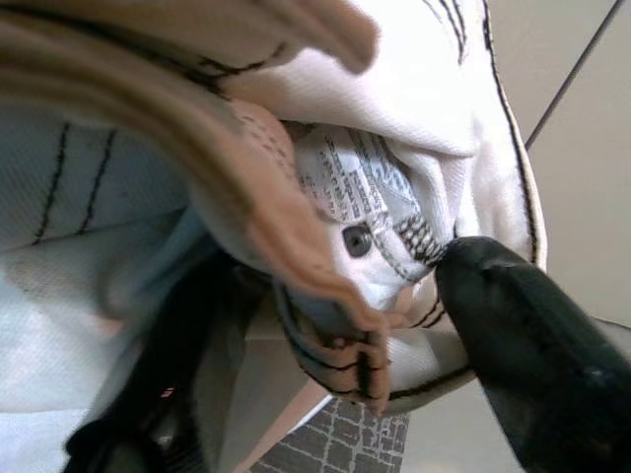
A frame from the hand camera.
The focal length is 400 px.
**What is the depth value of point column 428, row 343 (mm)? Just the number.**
99

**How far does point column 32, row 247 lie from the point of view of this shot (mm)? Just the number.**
79

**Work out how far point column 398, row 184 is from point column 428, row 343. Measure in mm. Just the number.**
40

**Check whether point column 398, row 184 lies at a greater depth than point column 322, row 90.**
Yes

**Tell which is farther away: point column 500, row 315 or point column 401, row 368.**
point column 401, row 368

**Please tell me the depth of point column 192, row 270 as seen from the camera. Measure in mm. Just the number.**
76

